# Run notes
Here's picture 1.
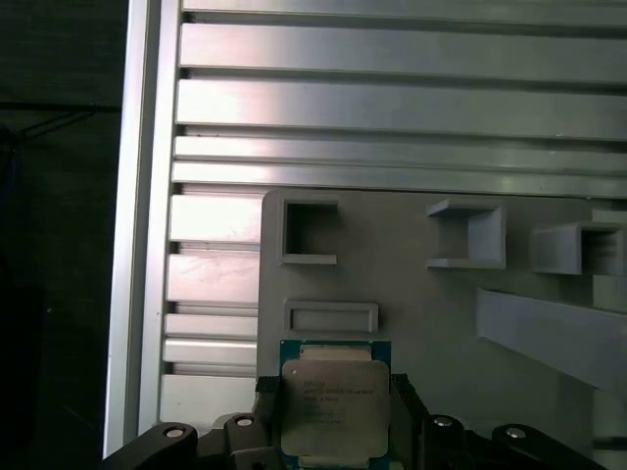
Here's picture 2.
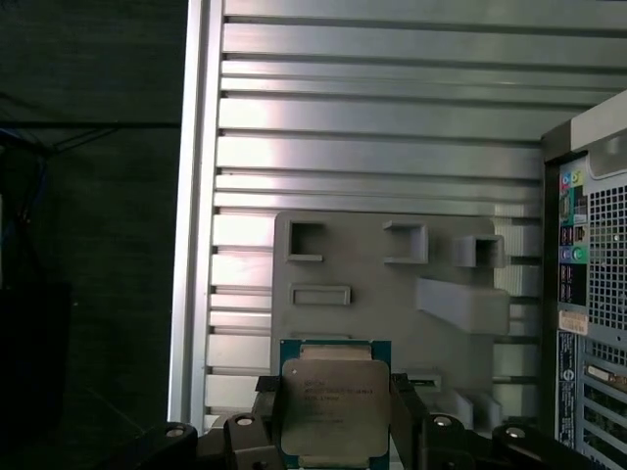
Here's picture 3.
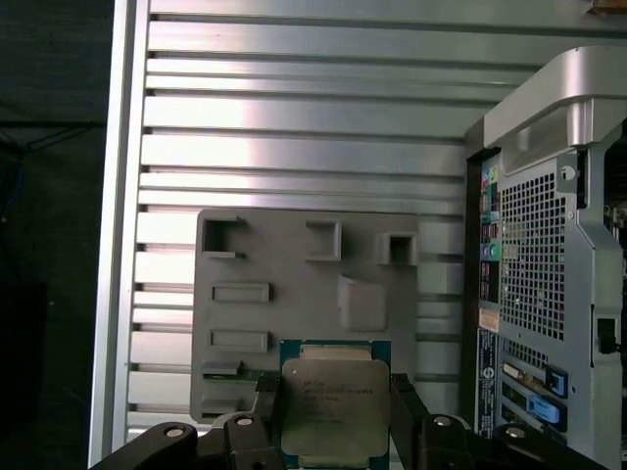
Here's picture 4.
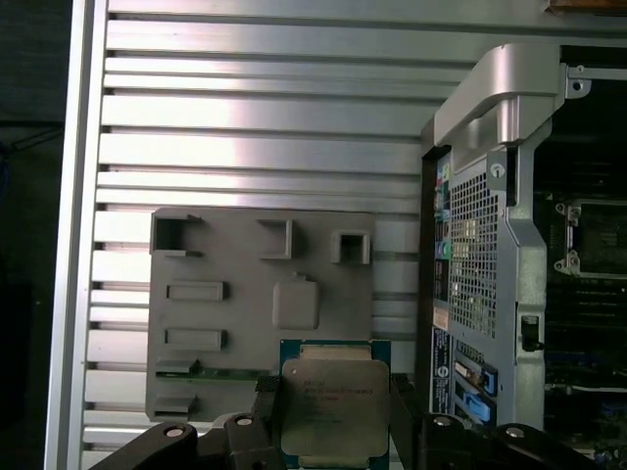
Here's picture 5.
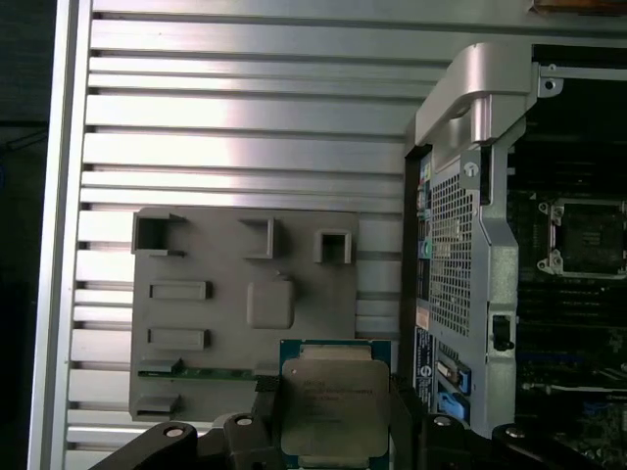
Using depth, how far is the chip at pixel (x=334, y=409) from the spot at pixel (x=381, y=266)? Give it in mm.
248 mm
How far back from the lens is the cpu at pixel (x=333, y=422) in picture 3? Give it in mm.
151 mm
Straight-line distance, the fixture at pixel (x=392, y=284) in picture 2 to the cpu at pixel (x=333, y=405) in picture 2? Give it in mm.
240 mm
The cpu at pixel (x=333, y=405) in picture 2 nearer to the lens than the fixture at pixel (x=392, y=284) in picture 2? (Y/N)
Y
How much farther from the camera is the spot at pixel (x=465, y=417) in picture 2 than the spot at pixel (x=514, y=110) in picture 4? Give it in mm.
119 mm
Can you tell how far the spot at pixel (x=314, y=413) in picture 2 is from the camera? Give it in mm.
152 mm
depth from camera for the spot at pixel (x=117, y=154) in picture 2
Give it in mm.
1256 mm
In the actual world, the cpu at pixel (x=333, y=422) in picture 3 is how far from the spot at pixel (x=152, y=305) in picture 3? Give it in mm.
290 mm
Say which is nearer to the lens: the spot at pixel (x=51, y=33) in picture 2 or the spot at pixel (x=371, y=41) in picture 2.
the spot at pixel (x=371, y=41) in picture 2
